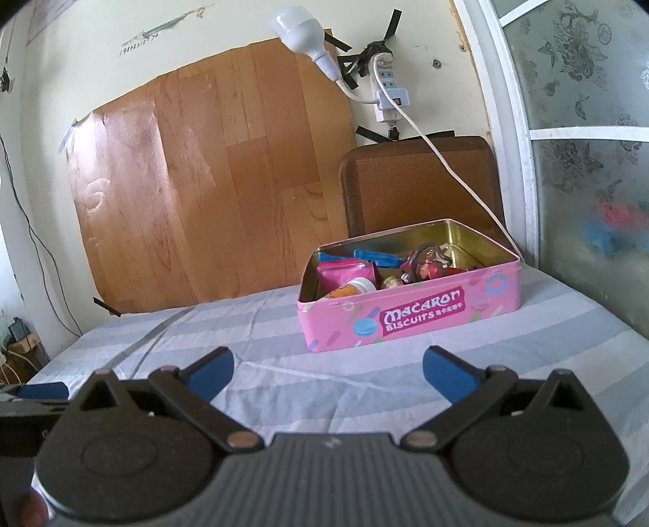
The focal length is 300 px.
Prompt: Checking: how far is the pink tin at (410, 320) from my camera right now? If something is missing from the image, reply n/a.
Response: 35.7 cm

